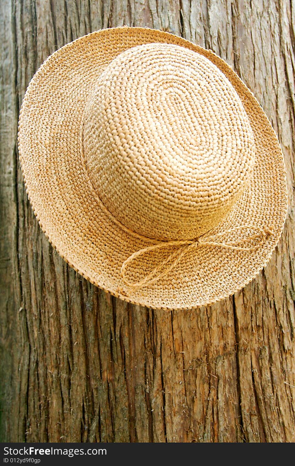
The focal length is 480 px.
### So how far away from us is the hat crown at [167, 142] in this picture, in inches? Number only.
18.9

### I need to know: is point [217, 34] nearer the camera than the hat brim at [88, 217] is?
no

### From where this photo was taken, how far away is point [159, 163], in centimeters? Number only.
47.2

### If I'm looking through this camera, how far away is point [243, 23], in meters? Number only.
0.706

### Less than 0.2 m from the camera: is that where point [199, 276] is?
no

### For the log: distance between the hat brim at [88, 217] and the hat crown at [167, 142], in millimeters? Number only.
121

